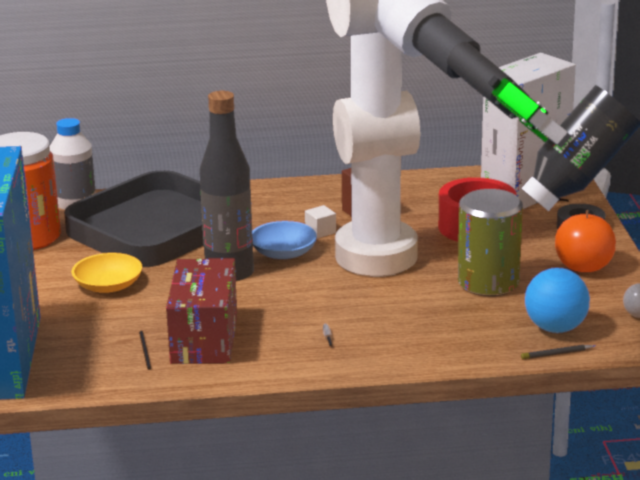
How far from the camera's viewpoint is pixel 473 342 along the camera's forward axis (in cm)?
181.8

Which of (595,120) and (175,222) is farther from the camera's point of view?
(175,222)

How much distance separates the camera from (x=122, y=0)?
221.2 cm

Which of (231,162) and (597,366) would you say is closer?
(597,366)

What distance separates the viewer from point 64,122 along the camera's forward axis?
6.961 ft

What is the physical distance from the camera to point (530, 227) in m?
2.075

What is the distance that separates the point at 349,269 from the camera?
1968 mm

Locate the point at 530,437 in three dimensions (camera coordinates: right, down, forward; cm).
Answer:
(34.1, 32.0, 261.1)

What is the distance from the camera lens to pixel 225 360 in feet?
5.851

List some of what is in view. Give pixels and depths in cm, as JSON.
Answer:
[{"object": "bowl", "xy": [107, 272], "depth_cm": 197.6}, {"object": "box", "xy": [202, 311], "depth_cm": 175.6}]

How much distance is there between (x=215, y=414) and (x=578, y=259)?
1.614 ft

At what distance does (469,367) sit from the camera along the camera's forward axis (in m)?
1.770

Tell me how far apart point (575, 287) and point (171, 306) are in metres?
0.449

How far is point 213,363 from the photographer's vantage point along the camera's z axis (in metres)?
1.786

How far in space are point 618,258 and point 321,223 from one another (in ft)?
1.227

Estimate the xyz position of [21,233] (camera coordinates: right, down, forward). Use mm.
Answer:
(-325, -7, 1759)

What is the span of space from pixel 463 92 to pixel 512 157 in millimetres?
271

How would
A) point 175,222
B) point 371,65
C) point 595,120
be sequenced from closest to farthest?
point 595,120 → point 371,65 → point 175,222
